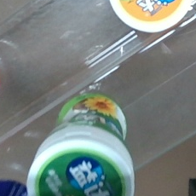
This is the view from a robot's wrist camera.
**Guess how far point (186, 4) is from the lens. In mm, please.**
Its depth is about 200mm.

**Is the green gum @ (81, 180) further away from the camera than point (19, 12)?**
no

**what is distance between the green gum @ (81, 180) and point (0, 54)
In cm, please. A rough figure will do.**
Looks like 26cm.

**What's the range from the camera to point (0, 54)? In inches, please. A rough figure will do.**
The depth is 15in.

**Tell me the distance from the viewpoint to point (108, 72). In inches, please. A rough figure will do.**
Maybe 10in.

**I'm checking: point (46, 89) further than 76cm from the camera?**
no

